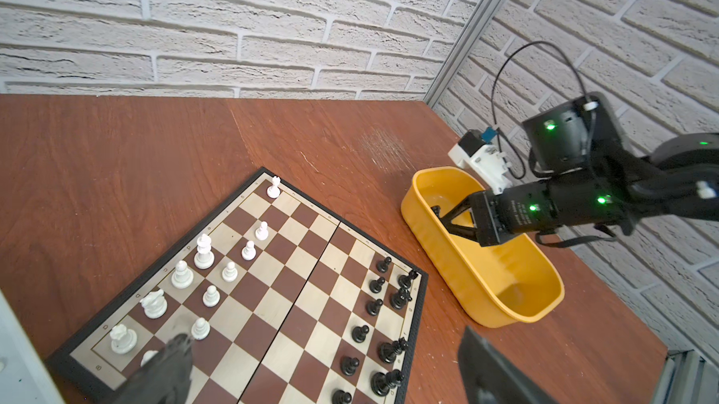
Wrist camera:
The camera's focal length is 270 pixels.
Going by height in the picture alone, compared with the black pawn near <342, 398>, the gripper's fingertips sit higher.
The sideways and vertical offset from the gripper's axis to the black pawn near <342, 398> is 0.7 inches to the right and 7.3 inches down.
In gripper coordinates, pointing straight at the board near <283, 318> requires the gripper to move down.
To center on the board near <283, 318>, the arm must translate left.
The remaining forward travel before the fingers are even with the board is 5.6 inches.
